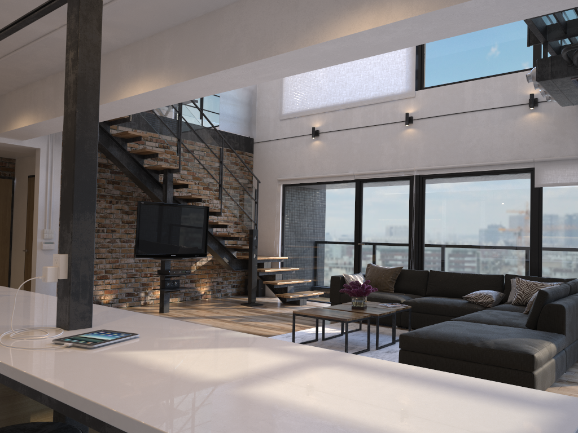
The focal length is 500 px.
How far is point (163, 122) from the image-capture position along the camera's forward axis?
22.0ft

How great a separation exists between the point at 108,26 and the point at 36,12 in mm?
1567

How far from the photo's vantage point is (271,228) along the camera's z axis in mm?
9135

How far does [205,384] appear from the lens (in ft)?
4.18

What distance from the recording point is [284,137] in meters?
9.00

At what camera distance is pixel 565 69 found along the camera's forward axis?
415cm

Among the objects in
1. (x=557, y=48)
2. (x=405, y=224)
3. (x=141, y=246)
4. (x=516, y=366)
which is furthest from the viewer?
(x=405, y=224)

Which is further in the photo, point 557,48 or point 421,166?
point 421,166

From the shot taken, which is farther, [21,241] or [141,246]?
[21,241]

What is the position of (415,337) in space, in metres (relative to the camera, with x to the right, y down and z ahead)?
(0.98, 0.88, 3.88)

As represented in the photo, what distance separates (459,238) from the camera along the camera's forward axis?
23.0ft

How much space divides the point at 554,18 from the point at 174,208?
4888mm

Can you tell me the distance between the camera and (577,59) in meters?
3.93

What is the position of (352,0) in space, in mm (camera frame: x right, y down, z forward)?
(352, -1243, 2775)

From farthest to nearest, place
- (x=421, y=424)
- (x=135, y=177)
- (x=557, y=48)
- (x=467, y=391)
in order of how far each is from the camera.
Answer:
(x=135, y=177) > (x=557, y=48) > (x=467, y=391) > (x=421, y=424)

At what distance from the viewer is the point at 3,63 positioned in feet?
15.5

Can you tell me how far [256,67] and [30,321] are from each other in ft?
6.92

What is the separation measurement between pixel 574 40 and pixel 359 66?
4.02 meters

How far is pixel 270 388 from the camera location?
4.11 ft

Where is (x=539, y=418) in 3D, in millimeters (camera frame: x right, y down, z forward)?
(543, 422, 1084)

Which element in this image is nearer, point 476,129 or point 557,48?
point 557,48

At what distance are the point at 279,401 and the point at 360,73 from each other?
24.7ft

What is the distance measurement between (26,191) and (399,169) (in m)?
5.63
